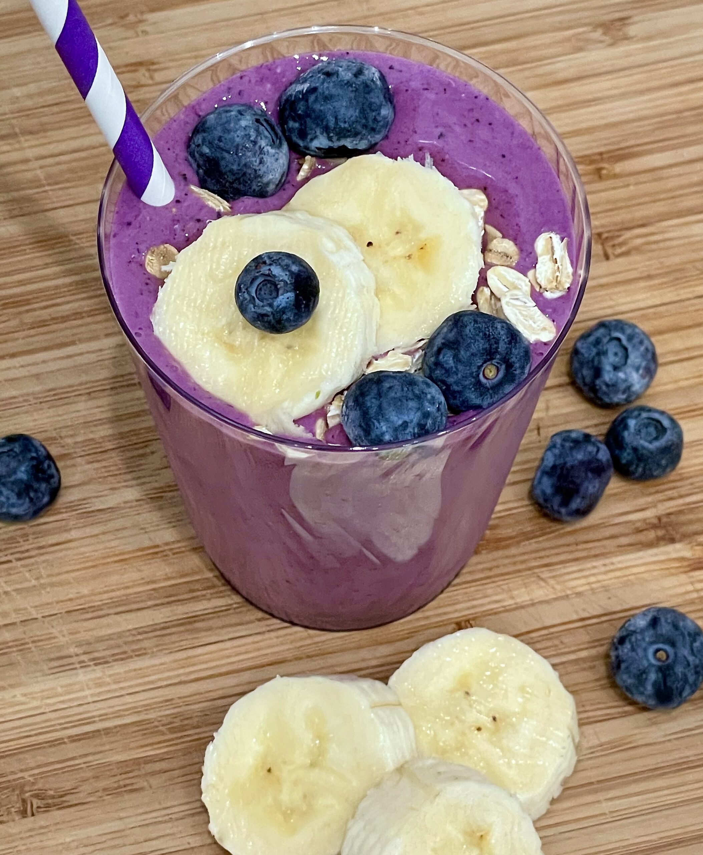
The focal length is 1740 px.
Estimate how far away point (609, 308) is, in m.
0.37
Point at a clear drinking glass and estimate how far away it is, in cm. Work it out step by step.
Location: (342, 492)
Edges: (329, 625), (367, 31)
Apparent size = √((367 − 329)² + (625 − 31)²) = 595 px
Real size ≈ 10.2 cm
Distance = focal length × real size ÷ apparent size = 1740 × 10.2 ÷ 595 = 29.8 cm
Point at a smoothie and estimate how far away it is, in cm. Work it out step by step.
Location: (313, 483)
Edges: (308, 624), (389, 55)
Apparent size = √((389 − 308)² + (624 − 55)²) = 575 px
Real size ≈ 9.8 cm
Distance = focal length × real size ÷ apparent size = 1740 × 9.8 ÷ 575 = 29.7 cm
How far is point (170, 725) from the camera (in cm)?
32.8
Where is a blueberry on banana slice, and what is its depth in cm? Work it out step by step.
Location: (277, 292)
Edges: (234, 298), (319, 286)
Apparent size = √((319 − 234)² + (298 − 286)²) = 86 px
Real size ≈ 1.3 cm
Distance = focal length × real size ÷ apparent size = 1740 × 1.3 ÷ 86 = 26.3 cm
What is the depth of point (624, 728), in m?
0.33
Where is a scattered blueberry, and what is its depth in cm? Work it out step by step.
Location: (336, 109)
Edges: (281, 126), (390, 93)
Apparent size = √((390 − 281)² + (126 − 93)²) = 114 px
Real size ≈ 1.9 cm
Distance = focal length × real size ÷ apparent size = 1740 × 1.9 ÷ 114 = 29.0 cm
